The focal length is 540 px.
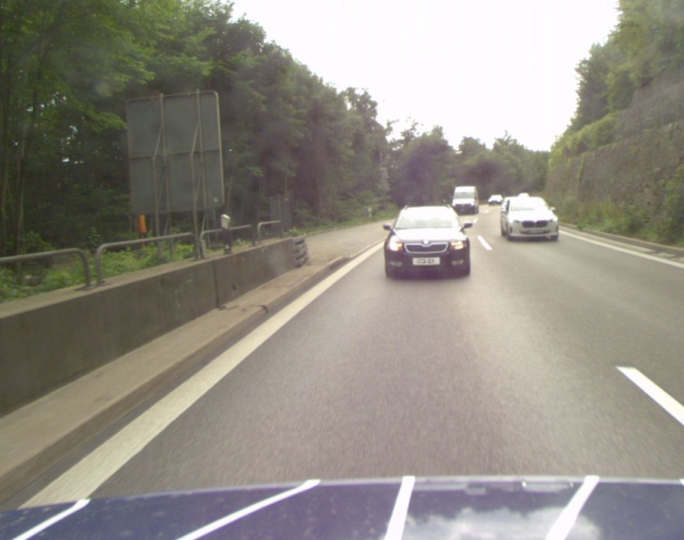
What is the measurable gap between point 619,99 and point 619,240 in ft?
46.9

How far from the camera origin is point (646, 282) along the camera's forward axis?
31.8ft

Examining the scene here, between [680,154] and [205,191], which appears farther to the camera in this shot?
[680,154]

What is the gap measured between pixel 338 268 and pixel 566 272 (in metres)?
5.42

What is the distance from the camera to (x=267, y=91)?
33.2m

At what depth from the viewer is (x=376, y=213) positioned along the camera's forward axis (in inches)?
2623

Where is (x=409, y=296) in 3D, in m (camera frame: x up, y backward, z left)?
(-0.44, -9.54, -1.21)

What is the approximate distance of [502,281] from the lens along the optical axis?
10710 mm

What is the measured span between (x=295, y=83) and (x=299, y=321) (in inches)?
1139

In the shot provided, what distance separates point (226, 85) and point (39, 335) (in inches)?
1146

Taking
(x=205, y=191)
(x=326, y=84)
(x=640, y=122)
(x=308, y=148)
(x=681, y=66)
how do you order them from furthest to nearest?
(x=308, y=148) > (x=326, y=84) > (x=640, y=122) > (x=681, y=66) > (x=205, y=191)

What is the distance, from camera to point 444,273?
12.3 m

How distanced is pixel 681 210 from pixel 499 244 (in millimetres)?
6257

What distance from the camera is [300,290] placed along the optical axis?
10.1 metres

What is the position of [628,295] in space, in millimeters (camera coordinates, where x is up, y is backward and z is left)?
(-433, -8550, -4745)

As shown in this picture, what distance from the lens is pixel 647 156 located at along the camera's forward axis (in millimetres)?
18288

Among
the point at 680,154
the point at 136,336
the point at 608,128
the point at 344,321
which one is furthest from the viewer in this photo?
the point at 608,128

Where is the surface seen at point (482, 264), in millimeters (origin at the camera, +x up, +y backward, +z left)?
(156, -13555, -3630)

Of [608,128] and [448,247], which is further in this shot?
[608,128]

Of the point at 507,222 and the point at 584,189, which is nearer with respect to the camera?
the point at 507,222

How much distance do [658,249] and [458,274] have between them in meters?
6.24

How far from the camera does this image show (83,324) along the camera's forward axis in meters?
5.20

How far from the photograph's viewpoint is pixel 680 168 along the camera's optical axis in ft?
50.6
